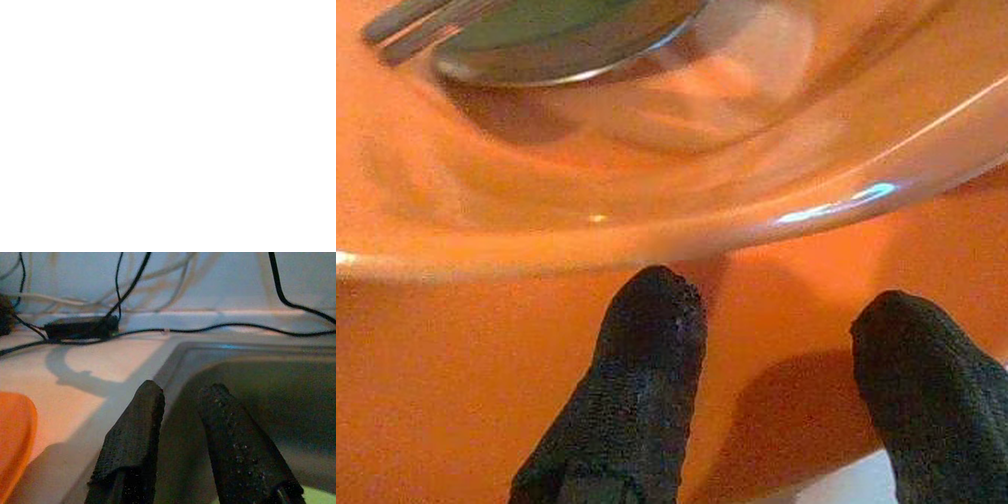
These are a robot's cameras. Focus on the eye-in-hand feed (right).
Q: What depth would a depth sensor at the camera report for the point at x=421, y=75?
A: 116 millimetres
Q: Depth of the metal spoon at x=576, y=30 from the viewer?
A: 122 millimetres
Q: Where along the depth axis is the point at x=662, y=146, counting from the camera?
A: 127 millimetres
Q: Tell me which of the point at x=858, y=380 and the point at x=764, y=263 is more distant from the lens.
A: the point at x=764, y=263
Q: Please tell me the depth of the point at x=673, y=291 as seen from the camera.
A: 89 millimetres
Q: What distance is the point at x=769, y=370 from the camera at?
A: 102 millimetres
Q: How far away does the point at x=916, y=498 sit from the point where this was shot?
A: 71 millimetres
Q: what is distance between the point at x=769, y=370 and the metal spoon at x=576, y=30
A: 76 millimetres
